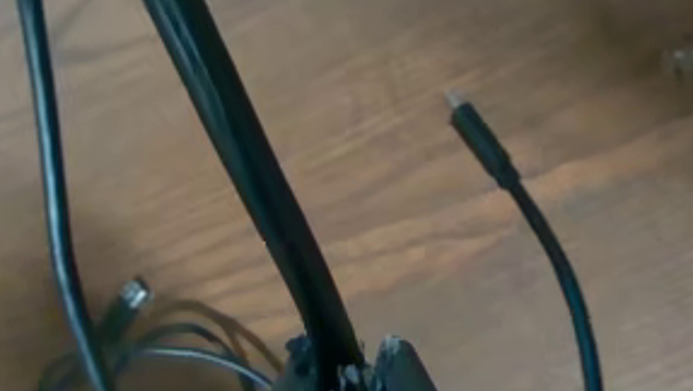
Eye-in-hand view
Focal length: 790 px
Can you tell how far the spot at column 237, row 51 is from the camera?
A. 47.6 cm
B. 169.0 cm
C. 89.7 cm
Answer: A.
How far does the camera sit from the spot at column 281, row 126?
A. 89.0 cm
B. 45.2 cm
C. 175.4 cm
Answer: B.
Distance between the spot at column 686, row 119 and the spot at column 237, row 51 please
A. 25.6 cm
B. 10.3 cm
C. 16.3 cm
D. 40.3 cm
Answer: A.
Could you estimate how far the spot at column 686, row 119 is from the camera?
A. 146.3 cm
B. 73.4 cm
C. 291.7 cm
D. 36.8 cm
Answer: D.
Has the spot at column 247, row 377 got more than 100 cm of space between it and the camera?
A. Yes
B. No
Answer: B.
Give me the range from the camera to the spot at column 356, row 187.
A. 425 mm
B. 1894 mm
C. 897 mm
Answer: A.
